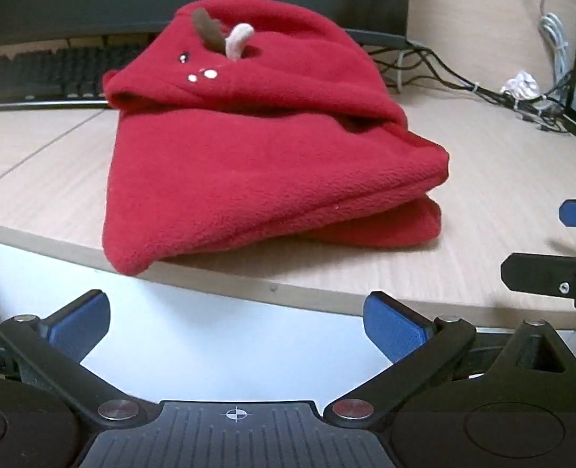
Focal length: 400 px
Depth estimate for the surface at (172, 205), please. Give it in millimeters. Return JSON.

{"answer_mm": 188}

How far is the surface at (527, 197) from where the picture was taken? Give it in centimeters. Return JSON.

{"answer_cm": 35.3}

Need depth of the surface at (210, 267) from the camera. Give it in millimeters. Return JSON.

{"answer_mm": 207}

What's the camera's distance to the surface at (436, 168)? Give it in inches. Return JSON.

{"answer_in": 8.2}

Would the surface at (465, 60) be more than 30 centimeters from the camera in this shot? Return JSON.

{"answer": true}

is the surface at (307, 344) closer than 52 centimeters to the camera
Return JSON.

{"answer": true}

